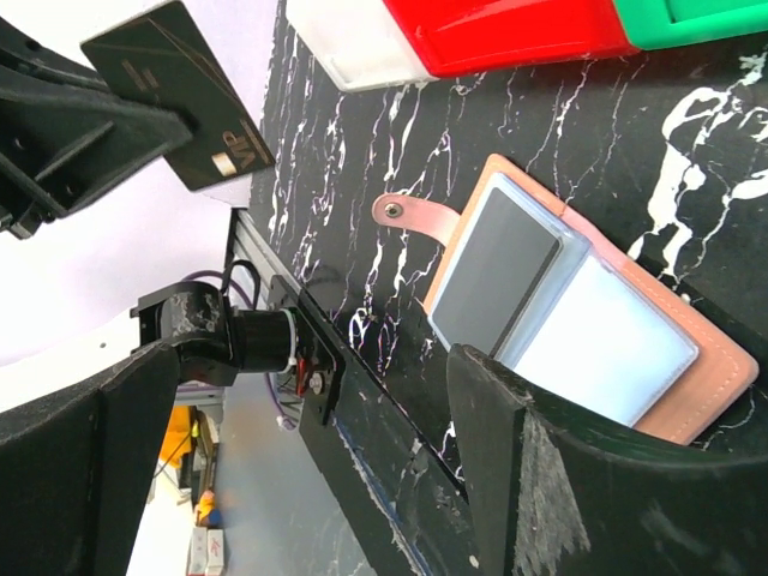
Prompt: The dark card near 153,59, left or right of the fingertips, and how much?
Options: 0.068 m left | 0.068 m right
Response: 0.068 m left

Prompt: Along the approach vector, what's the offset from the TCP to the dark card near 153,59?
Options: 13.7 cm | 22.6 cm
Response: 13.7 cm

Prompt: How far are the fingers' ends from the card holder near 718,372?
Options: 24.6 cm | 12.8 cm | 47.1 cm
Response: 12.8 cm

